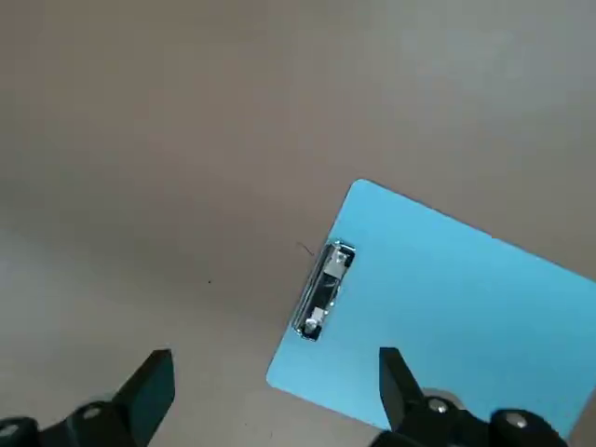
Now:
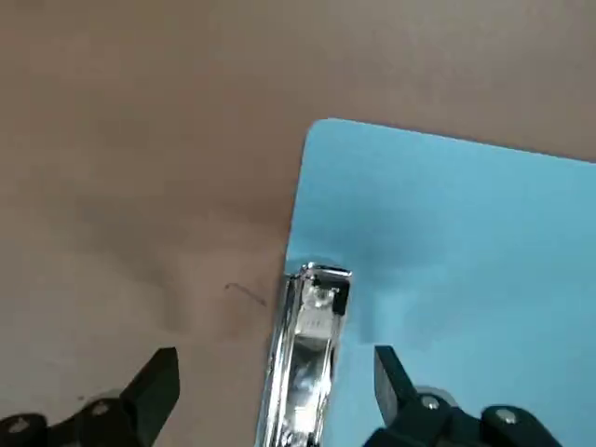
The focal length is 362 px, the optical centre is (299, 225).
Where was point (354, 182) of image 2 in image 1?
[367, 209]
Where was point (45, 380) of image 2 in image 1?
[196, 268]
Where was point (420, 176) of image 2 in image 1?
[396, 213]
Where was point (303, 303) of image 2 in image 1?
[331, 258]
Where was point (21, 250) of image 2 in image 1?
[206, 204]
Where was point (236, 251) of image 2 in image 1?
[306, 227]
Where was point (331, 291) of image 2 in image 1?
[346, 255]
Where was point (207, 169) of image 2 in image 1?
[304, 187]
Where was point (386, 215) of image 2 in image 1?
[377, 227]
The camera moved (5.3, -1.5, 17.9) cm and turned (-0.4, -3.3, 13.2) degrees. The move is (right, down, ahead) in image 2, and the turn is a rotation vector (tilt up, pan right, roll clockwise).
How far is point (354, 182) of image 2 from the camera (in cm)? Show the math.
Match in image 1: (367, 209)
Lens distortion: small
Without the rotation = (367, 209) rotated by (0.4, 3.3, -13.2) degrees = (383, 189)
Parallax in x = 383 - 354 = 29 px
Pixels from centre = 383 - 299 = 84 px
Depth = (focal length × move right - pixels from centre × move ahead) / parallax = (362 × 5.3 - 84 × 17.9) / 29 = (1918.6 - 1503.6) / 29 = 415 / 29 = 14.3 cm
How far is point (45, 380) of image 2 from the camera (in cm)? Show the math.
Match in image 1: (196, 268)
Lens distortion: small
Without the rotation = (196, 268) rotated by (0.4, 3.3, -13.2) degrees = (230, 285)
Parallax in x = 230 - 45 = 185 px
Pixels from centre = 230 - 299 = -69 px
Depth = (focal length × move right - pixels from centre × move ahead) / parallax = (362 × 5.3 - (-69) × 17.9) / 185 = (1918.6 - (-1235.1)) / 185 = 3153.7 / 185 = 17.0 cm
